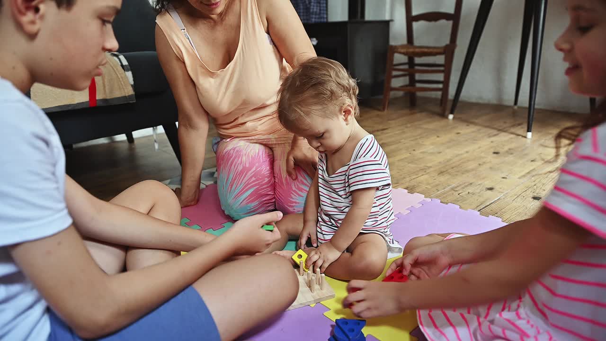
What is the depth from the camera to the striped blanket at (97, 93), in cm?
141.3
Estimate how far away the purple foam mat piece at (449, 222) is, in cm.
120.3
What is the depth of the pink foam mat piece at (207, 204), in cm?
135.7
